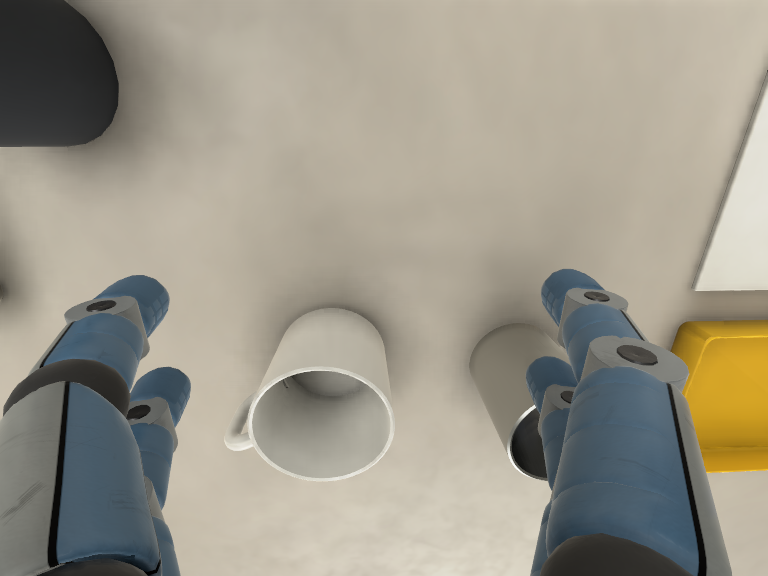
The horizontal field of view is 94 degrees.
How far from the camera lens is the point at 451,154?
0.860 feet

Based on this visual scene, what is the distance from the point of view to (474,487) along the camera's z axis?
0.39 metres

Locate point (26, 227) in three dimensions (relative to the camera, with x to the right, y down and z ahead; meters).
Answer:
(-0.266, -0.045, 0.266)

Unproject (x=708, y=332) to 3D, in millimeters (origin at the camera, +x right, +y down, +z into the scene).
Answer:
(277, 38, 304)

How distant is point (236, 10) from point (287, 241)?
150 mm

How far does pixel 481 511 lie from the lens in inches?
16.05

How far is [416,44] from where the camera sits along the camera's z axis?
0.772 feet

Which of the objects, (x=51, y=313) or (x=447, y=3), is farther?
(x=51, y=313)

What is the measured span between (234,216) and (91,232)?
10.8cm

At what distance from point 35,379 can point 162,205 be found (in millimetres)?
235

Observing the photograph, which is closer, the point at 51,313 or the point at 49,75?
the point at 49,75

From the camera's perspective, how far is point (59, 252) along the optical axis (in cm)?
27.4

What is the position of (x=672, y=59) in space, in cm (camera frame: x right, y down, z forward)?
(20.0, -15.8, 24.7)

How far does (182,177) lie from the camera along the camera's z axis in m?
0.26

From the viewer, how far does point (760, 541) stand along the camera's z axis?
17.96 inches

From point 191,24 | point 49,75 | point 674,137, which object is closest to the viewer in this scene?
point 49,75

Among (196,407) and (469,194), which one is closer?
(469,194)

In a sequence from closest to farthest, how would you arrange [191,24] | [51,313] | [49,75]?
[49,75], [191,24], [51,313]

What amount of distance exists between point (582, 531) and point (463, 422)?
0.34 m

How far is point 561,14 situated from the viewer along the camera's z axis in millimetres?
233

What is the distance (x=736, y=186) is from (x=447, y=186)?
0.738 ft

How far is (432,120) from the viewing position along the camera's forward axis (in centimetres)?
25.3

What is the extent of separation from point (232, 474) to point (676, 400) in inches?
16.02
